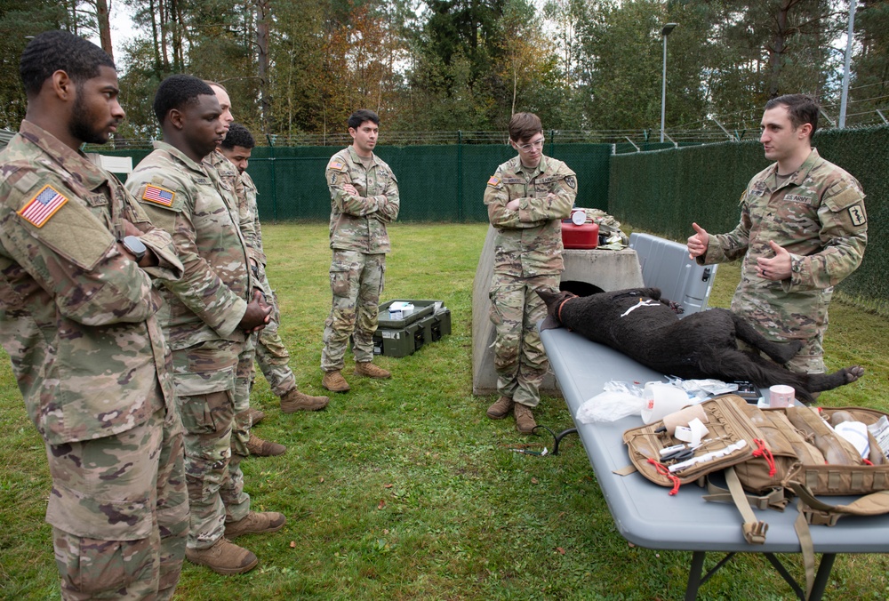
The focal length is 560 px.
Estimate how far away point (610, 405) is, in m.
2.373
